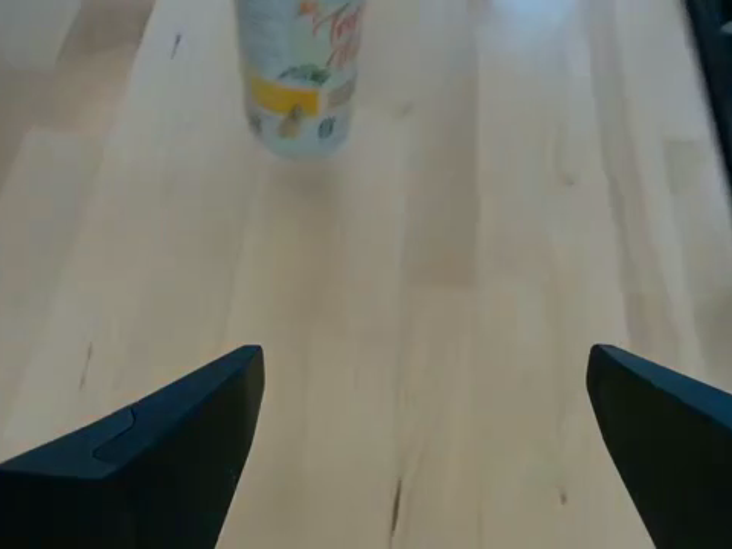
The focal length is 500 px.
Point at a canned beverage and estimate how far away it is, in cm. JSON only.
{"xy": [298, 32], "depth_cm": 21.3}
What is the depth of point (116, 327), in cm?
26.0
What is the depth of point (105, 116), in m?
0.307
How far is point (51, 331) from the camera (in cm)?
25.5
